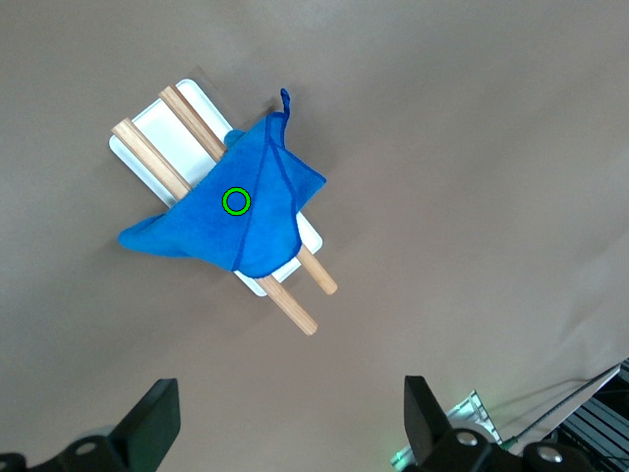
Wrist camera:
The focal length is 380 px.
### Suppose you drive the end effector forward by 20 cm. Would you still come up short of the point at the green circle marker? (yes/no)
No

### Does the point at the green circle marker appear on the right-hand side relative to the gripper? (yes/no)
No

